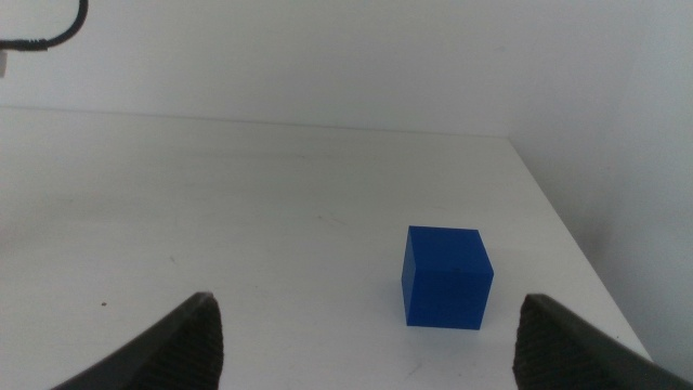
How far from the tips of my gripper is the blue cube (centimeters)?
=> 20.6
